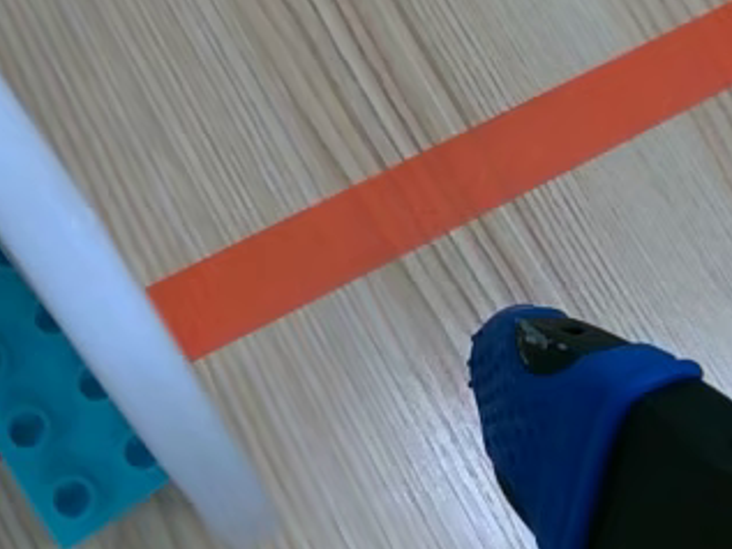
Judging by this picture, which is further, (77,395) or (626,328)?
(626,328)

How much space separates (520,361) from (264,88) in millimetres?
130

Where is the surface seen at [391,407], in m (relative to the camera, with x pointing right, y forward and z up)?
(0.005, 0.207, -0.030)

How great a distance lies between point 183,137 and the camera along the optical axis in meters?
0.213

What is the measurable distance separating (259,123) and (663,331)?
108 millimetres

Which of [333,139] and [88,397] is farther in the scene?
[333,139]

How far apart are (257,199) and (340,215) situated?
2.0 cm

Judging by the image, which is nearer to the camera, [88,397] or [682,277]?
[88,397]

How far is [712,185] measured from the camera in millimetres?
234

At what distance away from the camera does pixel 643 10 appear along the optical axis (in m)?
0.242

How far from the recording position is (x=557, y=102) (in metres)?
0.232

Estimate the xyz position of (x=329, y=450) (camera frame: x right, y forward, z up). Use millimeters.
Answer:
(-9, 203, -40)

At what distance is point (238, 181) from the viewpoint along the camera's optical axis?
0.213m

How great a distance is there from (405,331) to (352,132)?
50 mm

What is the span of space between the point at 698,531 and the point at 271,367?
131 millimetres

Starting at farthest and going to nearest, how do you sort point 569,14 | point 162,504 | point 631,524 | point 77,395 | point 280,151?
1. point 569,14
2. point 280,151
3. point 162,504
4. point 77,395
5. point 631,524

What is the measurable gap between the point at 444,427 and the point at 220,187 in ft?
0.250

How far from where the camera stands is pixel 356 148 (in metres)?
0.220

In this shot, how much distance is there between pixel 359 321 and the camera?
8.29 inches

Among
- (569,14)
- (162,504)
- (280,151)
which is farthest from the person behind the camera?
(569,14)

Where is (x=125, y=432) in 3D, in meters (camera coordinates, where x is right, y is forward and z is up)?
(-0.047, 0.172, -0.031)

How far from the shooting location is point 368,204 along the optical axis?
8.55 inches

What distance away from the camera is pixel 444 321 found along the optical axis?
21.4 centimetres
